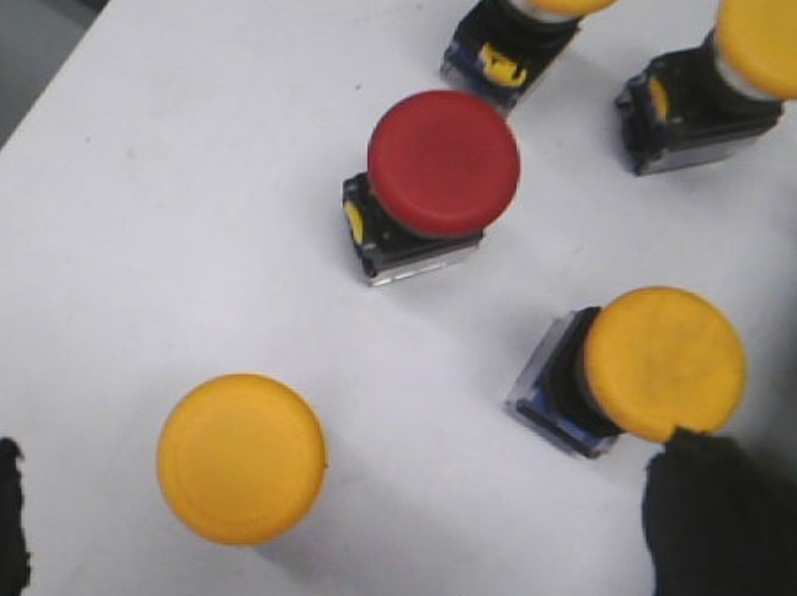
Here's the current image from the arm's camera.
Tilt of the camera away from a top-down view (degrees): 13
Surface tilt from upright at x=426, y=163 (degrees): 88
